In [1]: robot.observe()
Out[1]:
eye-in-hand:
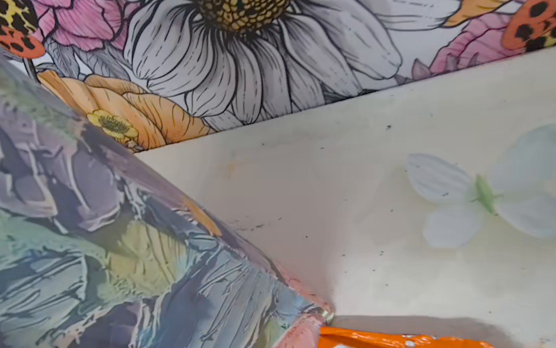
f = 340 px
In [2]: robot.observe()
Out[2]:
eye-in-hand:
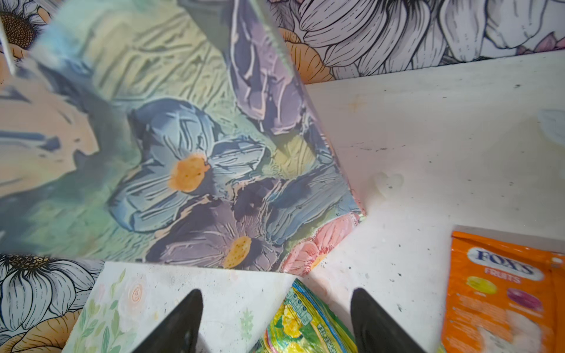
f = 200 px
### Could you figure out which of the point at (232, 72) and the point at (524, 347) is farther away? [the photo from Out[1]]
The point at (232, 72)

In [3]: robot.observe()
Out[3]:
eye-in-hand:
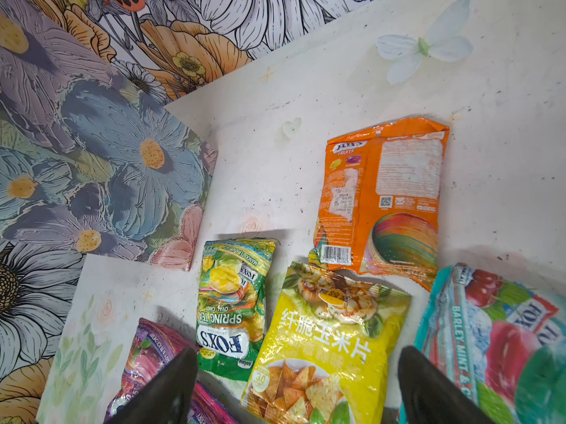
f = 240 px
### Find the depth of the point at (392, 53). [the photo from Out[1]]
32.9 centimeters

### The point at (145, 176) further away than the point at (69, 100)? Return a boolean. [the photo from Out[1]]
False

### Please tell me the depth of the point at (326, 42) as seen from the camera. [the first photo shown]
33.0 centimeters

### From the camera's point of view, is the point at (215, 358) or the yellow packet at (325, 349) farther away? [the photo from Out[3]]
The point at (215, 358)

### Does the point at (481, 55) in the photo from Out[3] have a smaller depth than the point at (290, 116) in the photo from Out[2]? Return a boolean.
False

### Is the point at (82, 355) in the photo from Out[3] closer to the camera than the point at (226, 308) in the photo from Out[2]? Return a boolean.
False

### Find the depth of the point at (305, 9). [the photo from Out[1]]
31.0 centimeters

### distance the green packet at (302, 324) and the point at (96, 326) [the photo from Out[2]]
48.0 centimeters

